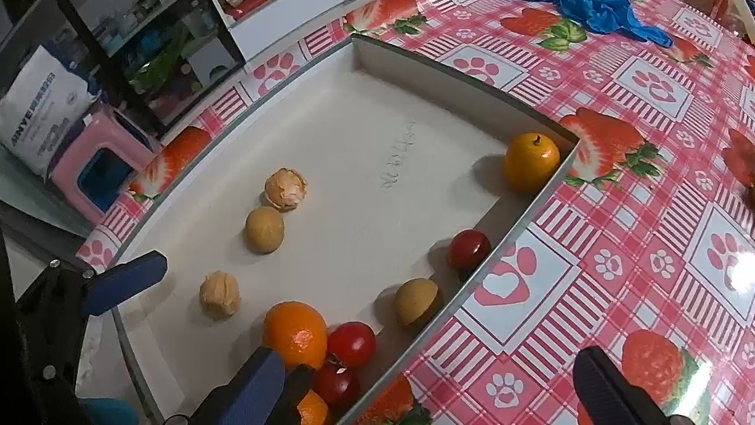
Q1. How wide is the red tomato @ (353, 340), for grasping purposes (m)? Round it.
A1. 0.02 metres.

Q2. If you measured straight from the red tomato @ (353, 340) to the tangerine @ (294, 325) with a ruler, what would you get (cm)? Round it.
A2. 3 centimetres.

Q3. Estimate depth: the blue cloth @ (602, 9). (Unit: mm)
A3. 276 millimetres.

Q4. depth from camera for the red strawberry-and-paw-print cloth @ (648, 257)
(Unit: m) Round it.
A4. 0.18 metres.

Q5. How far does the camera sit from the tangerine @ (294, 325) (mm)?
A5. 151 millimetres.

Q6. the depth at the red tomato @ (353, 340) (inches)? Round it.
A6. 6 inches.

